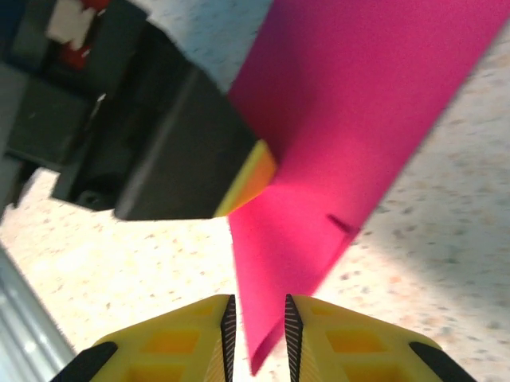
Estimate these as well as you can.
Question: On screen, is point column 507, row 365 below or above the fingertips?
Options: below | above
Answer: below

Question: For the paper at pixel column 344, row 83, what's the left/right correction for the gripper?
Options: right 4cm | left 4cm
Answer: right 4cm

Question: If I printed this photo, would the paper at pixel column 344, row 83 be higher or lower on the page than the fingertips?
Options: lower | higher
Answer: higher

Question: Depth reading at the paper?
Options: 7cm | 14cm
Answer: 14cm

